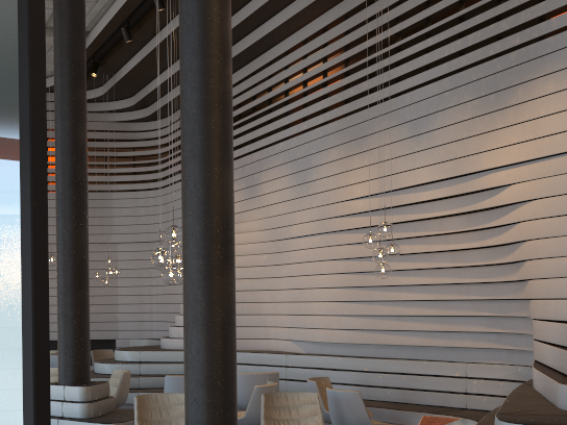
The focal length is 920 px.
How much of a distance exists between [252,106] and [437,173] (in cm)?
527

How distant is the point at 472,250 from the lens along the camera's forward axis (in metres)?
10.00

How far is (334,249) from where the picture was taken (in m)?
12.0

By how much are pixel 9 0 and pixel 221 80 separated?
15.7ft

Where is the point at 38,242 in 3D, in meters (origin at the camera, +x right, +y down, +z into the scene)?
(-0.46, 0.05, 1.69)

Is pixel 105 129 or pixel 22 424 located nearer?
pixel 22 424

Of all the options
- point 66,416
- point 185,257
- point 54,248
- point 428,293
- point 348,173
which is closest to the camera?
point 185,257

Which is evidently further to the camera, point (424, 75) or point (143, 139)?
point (143, 139)

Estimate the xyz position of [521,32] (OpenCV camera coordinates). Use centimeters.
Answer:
(216, -162, 884)

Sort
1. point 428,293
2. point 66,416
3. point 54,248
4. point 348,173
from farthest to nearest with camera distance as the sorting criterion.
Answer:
point 54,248
point 348,173
point 428,293
point 66,416

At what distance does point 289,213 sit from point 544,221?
5.26 meters

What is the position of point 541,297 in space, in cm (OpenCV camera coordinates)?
(226, 76, 831)

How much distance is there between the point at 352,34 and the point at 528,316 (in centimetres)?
447

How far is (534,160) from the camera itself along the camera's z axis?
28.4 feet

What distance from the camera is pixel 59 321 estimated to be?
1031 cm

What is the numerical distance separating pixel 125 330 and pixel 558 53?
40.3ft

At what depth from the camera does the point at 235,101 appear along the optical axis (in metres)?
15.3

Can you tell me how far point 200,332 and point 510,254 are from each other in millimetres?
4044

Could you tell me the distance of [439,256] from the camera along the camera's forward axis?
10456 mm

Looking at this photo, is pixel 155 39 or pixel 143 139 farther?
pixel 143 139

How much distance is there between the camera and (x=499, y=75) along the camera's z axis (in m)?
9.09

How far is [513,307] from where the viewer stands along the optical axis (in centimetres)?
972

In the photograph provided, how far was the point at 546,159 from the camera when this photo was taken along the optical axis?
27.9 feet
